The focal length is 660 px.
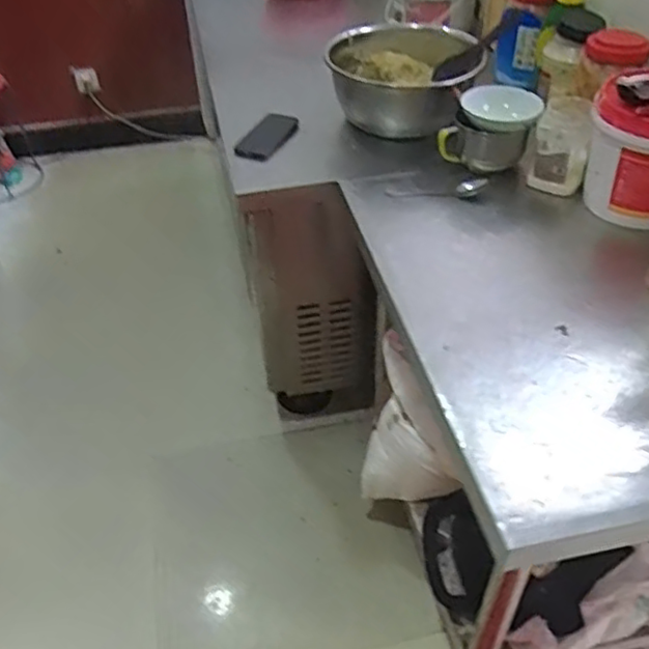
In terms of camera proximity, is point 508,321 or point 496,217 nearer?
point 508,321

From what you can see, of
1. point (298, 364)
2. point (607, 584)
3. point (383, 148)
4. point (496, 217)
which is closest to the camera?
point (607, 584)

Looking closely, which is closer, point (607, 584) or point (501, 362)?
point (501, 362)

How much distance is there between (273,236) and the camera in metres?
1.404

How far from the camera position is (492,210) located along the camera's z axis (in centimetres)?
122.6

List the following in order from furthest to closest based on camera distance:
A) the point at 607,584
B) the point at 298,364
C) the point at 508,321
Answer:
1. the point at 298,364
2. the point at 607,584
3. the point at 508,321

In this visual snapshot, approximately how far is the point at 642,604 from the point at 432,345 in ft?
2.092

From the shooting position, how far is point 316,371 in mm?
1643

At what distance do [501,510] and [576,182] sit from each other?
0.703 m

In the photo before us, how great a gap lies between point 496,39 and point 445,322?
2.879 ft

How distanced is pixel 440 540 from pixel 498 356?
50.9 cm

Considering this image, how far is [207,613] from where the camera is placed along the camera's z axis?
5.185 ft

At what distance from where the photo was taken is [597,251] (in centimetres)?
111.3

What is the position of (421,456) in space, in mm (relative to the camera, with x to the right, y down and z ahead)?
(194, 265, 1322)

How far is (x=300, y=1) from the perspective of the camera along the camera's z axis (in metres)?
2.330

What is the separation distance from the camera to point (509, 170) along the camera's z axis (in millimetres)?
1281

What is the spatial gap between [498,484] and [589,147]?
2.252ft

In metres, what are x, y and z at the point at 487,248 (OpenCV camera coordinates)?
(0.276, -0.129, 1.115)

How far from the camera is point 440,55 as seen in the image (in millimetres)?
1462

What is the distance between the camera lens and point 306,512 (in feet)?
5.635

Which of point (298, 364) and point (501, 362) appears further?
point (298, 364)

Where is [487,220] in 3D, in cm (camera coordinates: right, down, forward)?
(29.6, -18.9, 119.5)

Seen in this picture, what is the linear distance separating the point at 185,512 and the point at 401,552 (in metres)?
0.592
